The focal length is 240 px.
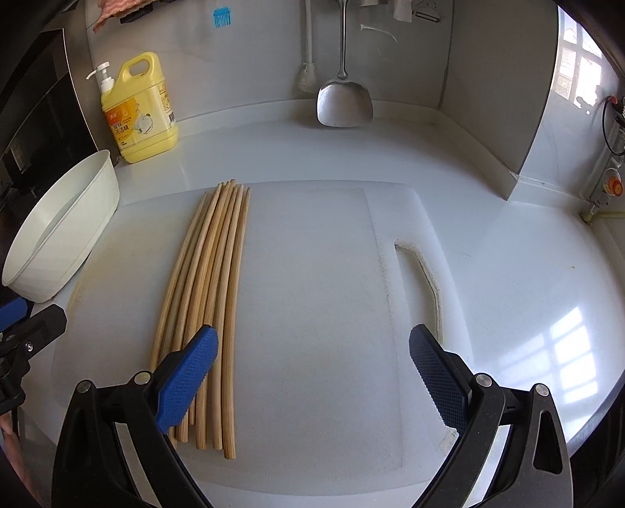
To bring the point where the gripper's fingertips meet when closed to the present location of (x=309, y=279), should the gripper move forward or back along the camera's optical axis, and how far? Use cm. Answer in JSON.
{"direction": "forward", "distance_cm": 4.6}

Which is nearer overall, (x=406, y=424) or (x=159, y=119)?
(x=406, y=424)

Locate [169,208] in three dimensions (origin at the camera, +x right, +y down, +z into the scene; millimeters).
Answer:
(-167, -68, 236)

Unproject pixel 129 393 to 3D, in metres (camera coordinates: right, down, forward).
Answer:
(-0.061, 0.042, 0.054)

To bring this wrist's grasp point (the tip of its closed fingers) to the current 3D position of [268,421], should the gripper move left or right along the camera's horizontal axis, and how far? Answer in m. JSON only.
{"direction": "left", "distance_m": 0.028}

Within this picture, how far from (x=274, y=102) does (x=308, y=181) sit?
268mm

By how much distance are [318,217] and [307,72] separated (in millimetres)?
325

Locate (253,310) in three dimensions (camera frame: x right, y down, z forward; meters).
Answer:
(-0.042, 0.030, 0.161)

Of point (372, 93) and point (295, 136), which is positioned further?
point (372, 93)

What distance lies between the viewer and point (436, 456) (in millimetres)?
98

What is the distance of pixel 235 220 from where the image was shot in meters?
0.206

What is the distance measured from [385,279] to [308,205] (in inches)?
4.06

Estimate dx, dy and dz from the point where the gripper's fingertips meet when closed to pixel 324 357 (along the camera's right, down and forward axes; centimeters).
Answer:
(0.5, 2.0, 1.3)

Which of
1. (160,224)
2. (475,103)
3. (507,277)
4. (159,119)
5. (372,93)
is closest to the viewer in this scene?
(507,277)

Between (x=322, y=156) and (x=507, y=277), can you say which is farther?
(x=322, y=156)

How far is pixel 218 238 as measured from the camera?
193 millimetres

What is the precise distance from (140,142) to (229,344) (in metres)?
0.443

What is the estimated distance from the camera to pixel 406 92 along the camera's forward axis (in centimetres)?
36.6

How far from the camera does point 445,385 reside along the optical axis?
0.070m

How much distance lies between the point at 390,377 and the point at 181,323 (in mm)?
140

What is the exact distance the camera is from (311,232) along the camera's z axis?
0.203 m

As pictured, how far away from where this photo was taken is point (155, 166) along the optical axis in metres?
0.332

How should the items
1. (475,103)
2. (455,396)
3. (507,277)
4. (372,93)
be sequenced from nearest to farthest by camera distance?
1. (455,396)
2. (507,277)
3. (475,103)
4. (372,93)

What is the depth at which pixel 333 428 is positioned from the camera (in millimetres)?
116

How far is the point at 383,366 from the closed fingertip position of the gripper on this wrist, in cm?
5.0

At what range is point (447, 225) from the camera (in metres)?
0.221

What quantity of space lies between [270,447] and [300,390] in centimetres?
4.1
